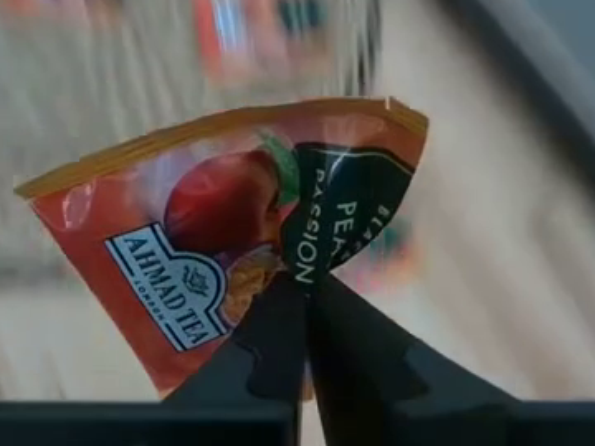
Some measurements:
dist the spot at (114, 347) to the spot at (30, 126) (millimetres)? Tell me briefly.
130mm
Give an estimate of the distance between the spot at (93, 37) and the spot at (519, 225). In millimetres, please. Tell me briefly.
Straight line: 269mm.
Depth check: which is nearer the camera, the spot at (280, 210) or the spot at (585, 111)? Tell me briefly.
Going with the spot at (280, 210).
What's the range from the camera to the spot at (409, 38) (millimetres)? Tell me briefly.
342mm.
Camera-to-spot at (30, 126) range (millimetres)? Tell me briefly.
282mm, roughly.
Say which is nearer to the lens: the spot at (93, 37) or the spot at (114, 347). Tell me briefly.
Going with the spot at (114, 347).
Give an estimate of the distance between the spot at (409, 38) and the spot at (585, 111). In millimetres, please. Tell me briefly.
Just about 112mm.
